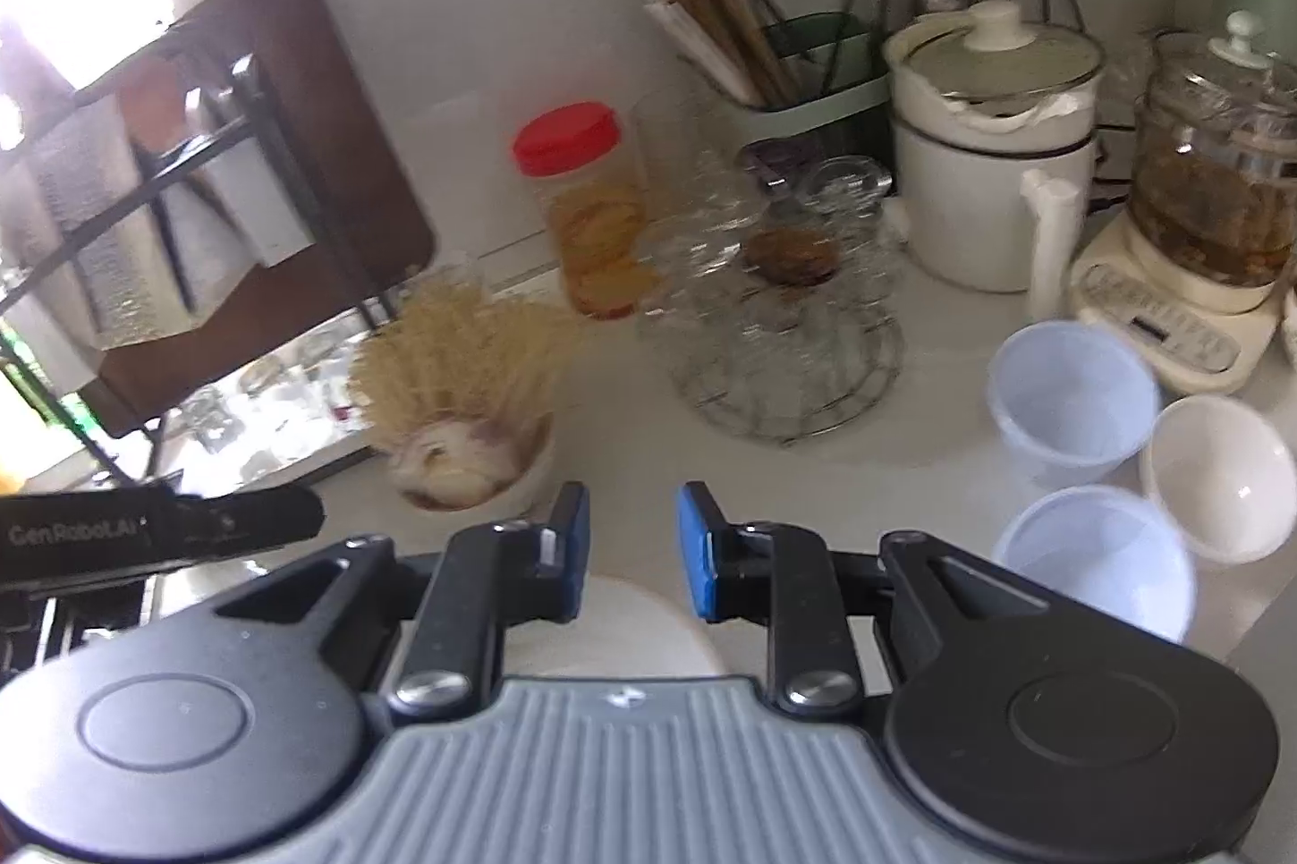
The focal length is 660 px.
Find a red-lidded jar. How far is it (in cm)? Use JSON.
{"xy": [572, 155], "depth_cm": 49.8}
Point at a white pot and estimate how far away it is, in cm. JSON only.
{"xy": [964, 158], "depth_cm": 41.0}
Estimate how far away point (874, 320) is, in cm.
48.6
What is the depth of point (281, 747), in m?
0.043
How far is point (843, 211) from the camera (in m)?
0.413
